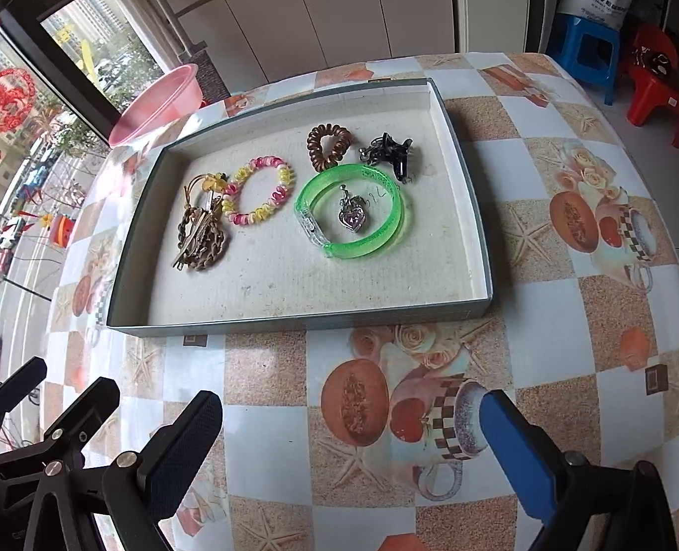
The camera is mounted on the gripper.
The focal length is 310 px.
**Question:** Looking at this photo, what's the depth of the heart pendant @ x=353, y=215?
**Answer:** ~21.4 cm

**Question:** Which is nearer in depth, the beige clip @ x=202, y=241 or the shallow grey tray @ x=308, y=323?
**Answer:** The shallow grey tray

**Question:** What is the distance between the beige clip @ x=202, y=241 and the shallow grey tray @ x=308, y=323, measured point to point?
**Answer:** ~13.2 cm

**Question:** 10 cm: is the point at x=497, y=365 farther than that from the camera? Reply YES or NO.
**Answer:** YES

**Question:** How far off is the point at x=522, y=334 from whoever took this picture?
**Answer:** ~16.2 cm

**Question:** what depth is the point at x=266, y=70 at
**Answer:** ~117.7 cm

